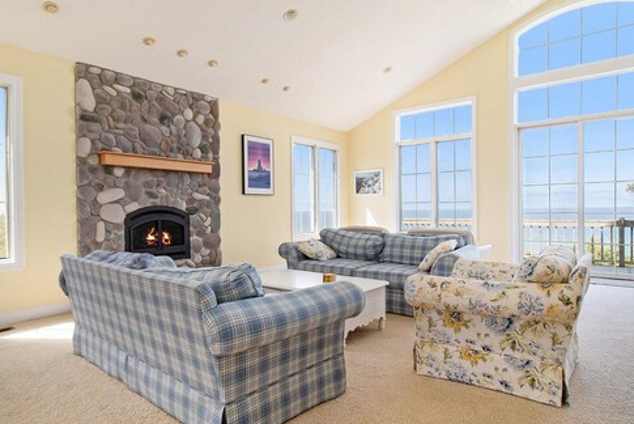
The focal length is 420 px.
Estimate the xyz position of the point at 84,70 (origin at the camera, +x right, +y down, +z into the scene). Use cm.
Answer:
(-248, -151, 448)

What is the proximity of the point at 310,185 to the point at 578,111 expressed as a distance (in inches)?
167

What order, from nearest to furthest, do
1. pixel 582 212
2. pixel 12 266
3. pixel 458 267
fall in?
pixel 458 267 < pixel 12 266 < pixel 582 212

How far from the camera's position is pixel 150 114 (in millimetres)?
5060

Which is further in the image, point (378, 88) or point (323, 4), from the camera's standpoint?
point (378, 88)

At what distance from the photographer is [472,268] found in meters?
3.11

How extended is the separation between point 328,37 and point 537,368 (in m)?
4.38

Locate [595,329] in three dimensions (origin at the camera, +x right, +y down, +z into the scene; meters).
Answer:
(2.42, 1.02, 3.57)

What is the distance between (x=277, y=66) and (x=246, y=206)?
6.66 feet

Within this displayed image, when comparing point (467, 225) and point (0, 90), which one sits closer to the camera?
point (0, 90)

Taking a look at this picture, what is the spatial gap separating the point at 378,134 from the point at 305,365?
6.22 m

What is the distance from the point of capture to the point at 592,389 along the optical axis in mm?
2413

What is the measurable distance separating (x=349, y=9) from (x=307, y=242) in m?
2.76

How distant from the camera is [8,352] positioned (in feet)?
10.4

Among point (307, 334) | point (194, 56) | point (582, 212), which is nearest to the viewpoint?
point (307, 334)

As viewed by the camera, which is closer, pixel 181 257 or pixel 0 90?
pixel 0 90

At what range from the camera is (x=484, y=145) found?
661 centimetres

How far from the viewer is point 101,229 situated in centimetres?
457

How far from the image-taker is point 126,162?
4.67 meters

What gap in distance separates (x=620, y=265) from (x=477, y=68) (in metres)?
3.59

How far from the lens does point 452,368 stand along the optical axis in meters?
2.53

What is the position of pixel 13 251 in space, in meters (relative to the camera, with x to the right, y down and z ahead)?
(-2.94, 0.39, 4.04)

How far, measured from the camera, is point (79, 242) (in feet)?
14.5
